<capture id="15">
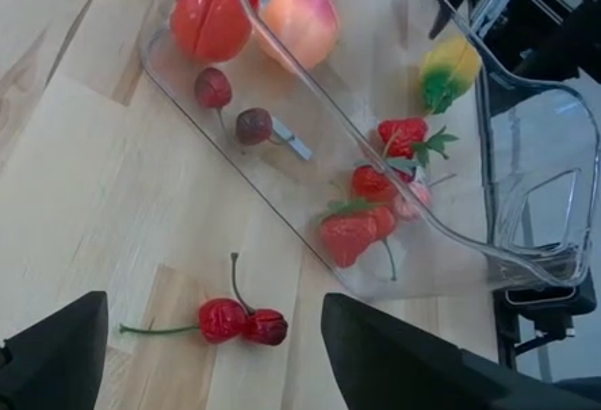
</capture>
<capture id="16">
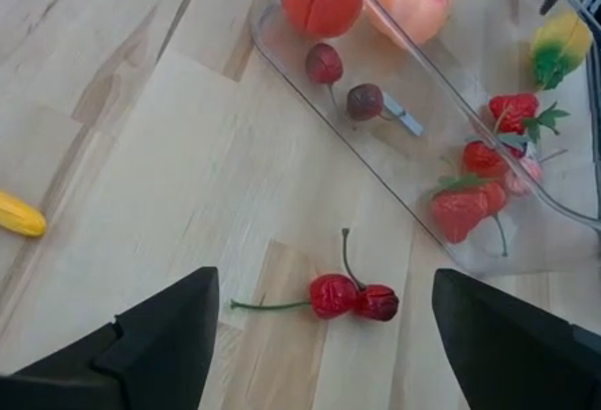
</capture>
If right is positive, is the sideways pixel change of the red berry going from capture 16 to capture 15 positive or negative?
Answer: Negative
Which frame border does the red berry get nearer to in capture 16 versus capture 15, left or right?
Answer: Right
